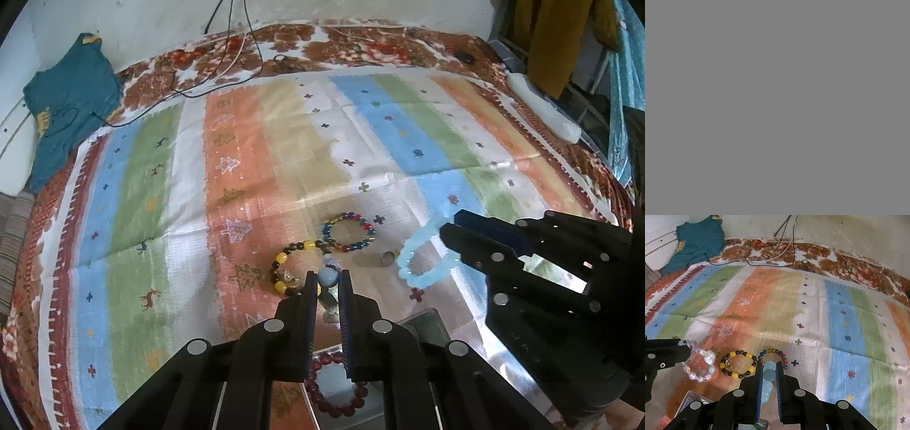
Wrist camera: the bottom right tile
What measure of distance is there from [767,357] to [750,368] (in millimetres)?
47

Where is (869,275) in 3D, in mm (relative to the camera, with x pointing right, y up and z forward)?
(542, 289, 662)

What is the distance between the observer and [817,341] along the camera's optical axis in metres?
0.33

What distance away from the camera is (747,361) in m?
0.29

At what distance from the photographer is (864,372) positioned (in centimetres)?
27.9

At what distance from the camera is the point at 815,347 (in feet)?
1.06

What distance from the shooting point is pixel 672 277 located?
0.58 meters

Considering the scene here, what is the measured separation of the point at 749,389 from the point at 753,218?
1.07 m

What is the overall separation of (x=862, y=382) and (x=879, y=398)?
0.07 m

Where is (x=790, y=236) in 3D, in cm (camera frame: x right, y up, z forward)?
(9.6, 59.5, 83.0)

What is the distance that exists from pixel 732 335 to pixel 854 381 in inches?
12.59

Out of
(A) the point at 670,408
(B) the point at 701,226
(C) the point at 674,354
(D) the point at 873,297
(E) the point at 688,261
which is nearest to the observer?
(C) the point at 674,354

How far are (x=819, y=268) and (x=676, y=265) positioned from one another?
841 mm

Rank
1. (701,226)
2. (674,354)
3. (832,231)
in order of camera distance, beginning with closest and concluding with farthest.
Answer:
(674,354) < (832,231) < (701,226)

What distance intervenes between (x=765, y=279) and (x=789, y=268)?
6.74 inches

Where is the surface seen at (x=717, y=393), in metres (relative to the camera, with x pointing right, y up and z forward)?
(-0.120, -0.140, 0.233)

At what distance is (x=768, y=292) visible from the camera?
1.585 feet

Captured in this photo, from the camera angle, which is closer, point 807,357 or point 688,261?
point 807,357

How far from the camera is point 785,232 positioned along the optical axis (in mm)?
816

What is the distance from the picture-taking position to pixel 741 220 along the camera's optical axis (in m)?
0.81

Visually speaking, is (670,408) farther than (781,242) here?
No

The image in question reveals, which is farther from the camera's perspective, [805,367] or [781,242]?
[781,242]

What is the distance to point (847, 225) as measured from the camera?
2.146 ft
